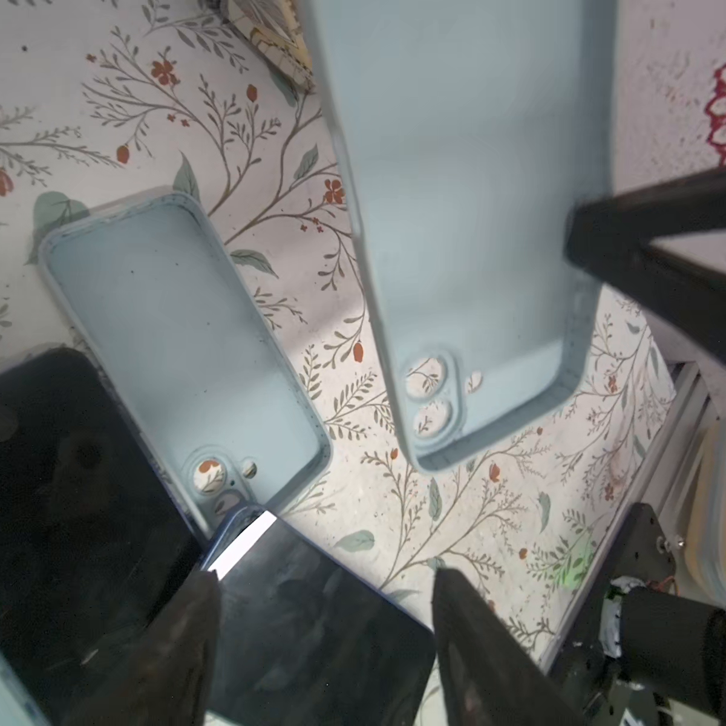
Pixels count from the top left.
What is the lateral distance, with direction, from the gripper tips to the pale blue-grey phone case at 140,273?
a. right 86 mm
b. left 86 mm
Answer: b.
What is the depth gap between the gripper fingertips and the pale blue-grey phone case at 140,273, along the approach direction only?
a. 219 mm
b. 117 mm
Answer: b.
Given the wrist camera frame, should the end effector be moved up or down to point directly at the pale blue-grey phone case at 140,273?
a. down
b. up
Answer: b.
